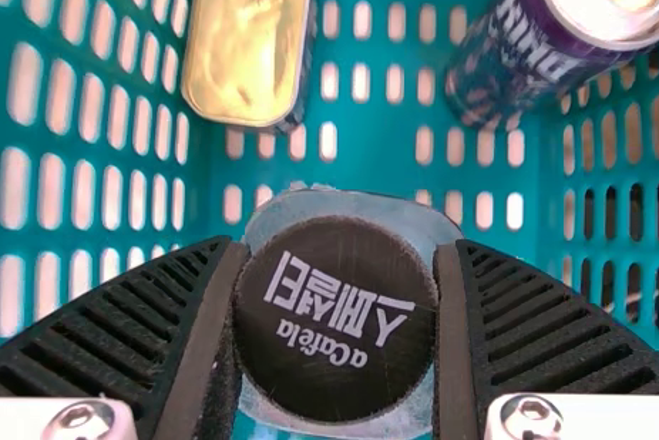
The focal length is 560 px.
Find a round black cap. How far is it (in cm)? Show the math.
Pixel: (335, 296)
Endpoints: (328, 422), (340, 217)
Apparent size = sqrt((340 - 328)**2 + (422 - 217)**2) = 205 px
Real size ~ 3.8 cm
Depth = focal length * real size / apparent size = 560 * 3.8 / 205 = 10.4 cm
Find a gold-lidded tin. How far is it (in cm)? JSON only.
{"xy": [254, 12], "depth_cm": 27.5}
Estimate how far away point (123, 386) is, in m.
0.078
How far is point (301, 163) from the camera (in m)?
0.322
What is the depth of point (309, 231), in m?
0.105
